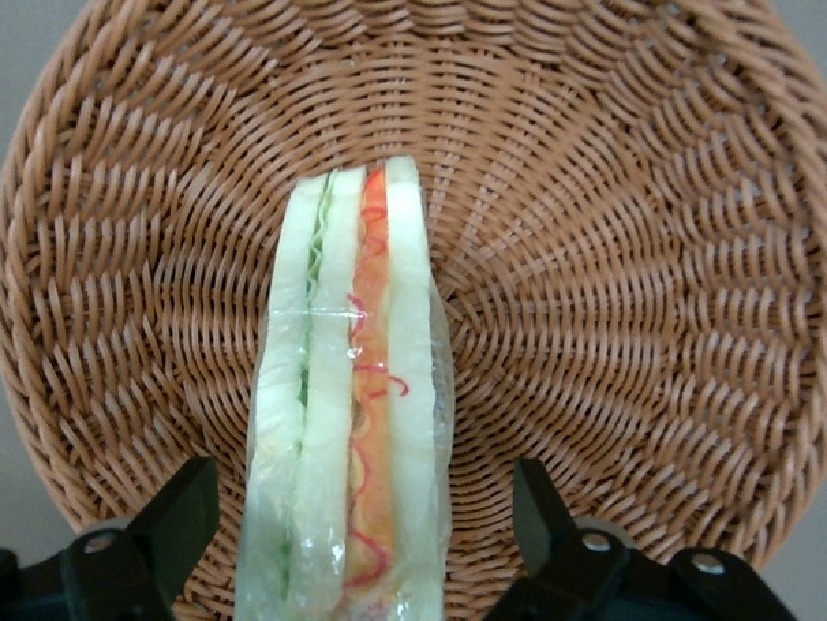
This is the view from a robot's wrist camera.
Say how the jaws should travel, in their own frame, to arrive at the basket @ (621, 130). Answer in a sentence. The fingertips will meet the basket @ (621, 130) after a gripper-frame move of 9.3 centimetres to the right, 10.9 centimetres up and 5.4 centimetres forward.
